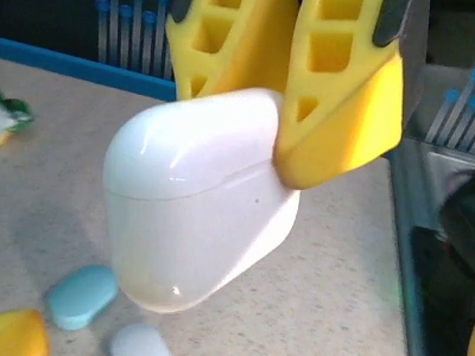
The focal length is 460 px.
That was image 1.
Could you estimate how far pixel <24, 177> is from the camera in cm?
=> 51.7 cm.
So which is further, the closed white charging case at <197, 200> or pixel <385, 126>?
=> Pixel <385, 126>.
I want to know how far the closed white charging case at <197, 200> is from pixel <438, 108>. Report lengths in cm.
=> 67.3 cm.
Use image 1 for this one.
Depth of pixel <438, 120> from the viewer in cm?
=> 68.9 cm.
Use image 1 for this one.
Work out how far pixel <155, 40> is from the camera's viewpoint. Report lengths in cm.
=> 71.2 cm.
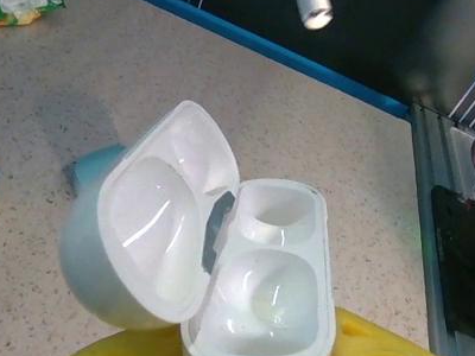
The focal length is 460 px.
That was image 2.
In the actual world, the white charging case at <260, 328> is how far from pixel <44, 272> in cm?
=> 27.8 cm.
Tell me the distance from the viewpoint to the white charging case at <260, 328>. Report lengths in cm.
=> 6.8 cm.
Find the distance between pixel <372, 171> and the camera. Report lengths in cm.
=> 53.0 cm.
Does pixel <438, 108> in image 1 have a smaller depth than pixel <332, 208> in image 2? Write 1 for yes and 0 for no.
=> 0
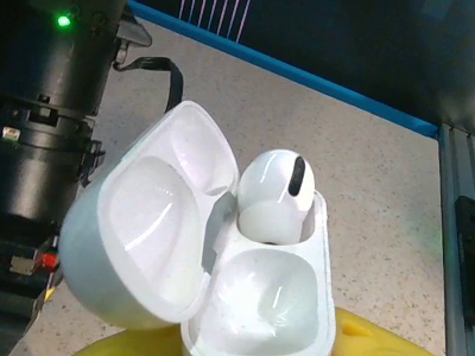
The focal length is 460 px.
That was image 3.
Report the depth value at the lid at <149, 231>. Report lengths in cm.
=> 6.8 cm.
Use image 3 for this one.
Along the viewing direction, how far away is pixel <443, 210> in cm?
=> 54.4 cm.
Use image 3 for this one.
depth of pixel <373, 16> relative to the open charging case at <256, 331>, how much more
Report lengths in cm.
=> 62.4 cm.
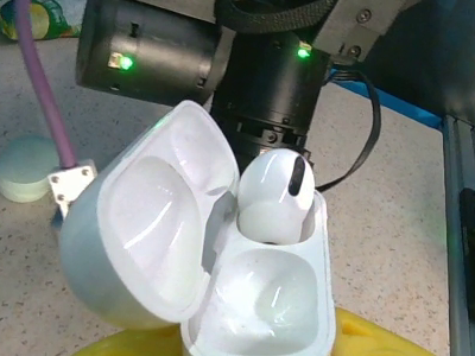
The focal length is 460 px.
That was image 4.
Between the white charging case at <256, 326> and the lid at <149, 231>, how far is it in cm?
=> 2.0 cm.
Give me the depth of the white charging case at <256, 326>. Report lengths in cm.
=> 6.6 cm.
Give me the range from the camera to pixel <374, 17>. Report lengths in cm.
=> 19.4 cm.
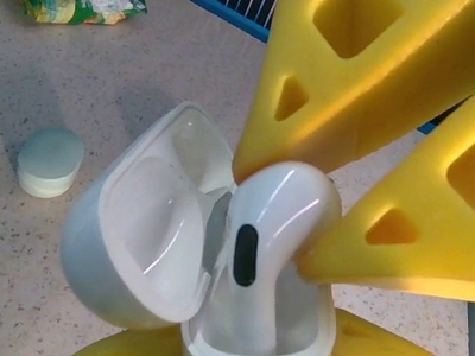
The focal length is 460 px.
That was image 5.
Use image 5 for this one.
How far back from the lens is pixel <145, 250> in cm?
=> 6.3 cm.
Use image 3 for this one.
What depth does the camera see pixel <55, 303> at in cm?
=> 32.3 cm.
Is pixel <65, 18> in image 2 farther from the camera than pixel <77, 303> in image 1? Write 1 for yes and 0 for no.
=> 1
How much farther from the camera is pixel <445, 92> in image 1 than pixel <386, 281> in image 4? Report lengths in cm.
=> 25.6 cm.
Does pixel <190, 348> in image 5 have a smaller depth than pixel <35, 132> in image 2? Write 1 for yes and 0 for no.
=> 1
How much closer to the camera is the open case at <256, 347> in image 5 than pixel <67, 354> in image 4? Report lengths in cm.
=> 22.0 cm.
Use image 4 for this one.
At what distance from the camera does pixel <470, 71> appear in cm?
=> 68.1 cm.
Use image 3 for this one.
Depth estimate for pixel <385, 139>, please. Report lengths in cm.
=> 64.0 cm.
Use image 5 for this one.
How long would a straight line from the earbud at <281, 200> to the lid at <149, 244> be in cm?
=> 1.9 cm.
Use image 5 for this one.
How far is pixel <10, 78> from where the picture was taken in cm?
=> 41.9 cm.
